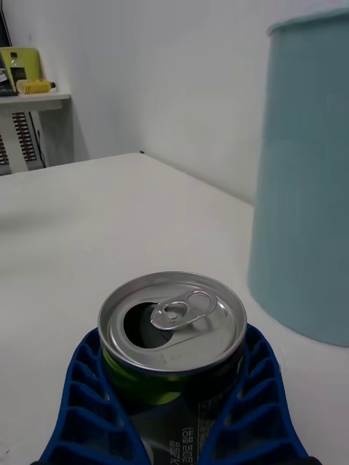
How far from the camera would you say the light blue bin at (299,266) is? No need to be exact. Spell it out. twenty-two centimetres
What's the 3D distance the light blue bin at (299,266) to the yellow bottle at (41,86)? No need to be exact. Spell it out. one hundred sixty centimetres
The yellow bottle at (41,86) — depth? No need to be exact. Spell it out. one hundred forty-one centimetres
